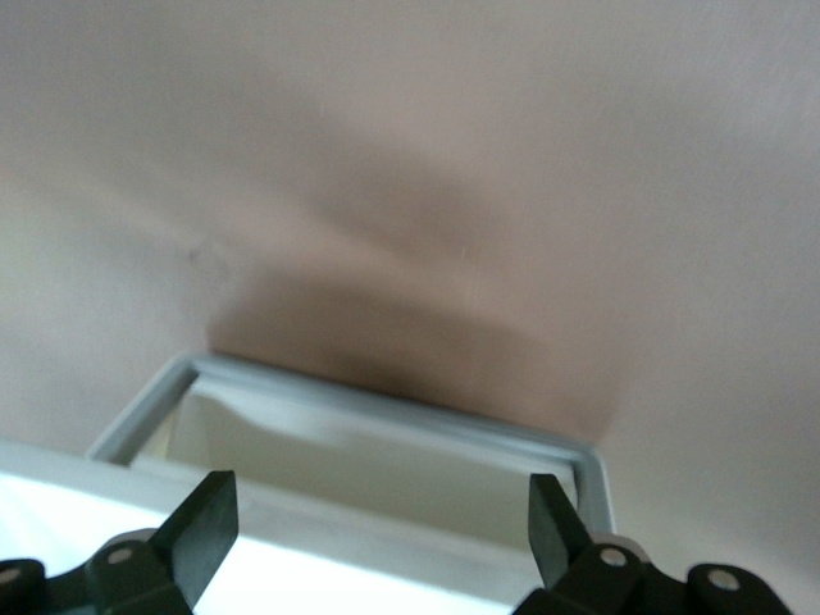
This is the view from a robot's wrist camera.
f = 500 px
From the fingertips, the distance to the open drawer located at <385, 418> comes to 154 mm.
